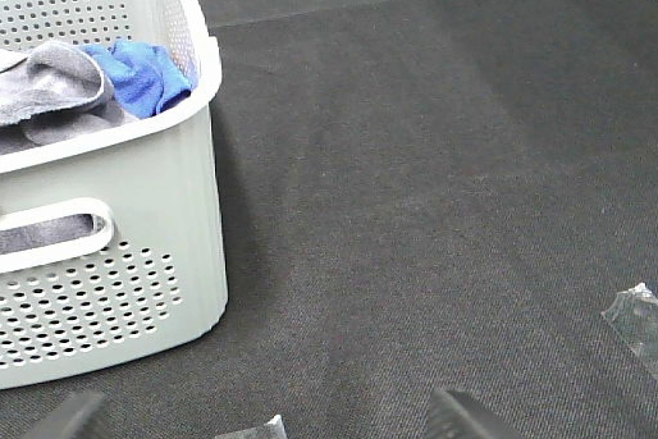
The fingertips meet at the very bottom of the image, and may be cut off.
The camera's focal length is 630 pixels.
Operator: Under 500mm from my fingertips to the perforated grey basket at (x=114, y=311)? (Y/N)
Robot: Y
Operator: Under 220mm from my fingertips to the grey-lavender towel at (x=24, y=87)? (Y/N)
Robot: N
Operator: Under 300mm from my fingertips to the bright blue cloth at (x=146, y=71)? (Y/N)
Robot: N
